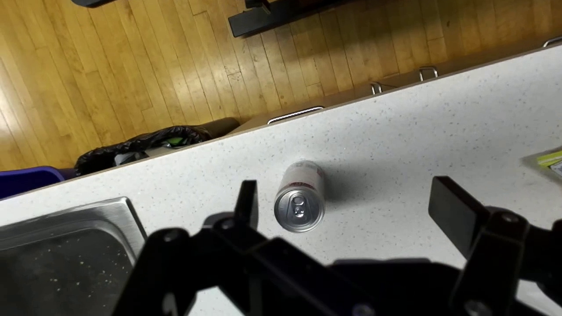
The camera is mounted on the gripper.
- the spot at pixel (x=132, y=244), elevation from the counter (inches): 0.0
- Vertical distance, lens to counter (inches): 16.5
